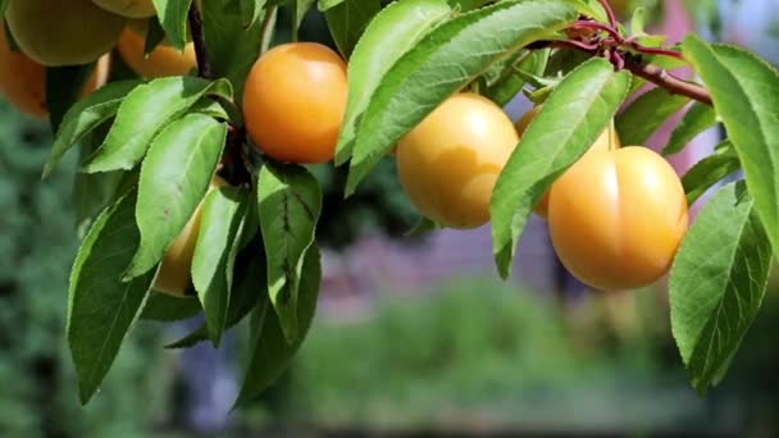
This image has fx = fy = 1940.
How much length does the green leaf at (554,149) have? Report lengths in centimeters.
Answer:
Roughly 6.2 centimetres.
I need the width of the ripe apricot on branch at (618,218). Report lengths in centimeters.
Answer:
Roughly 4.0 centimetres.
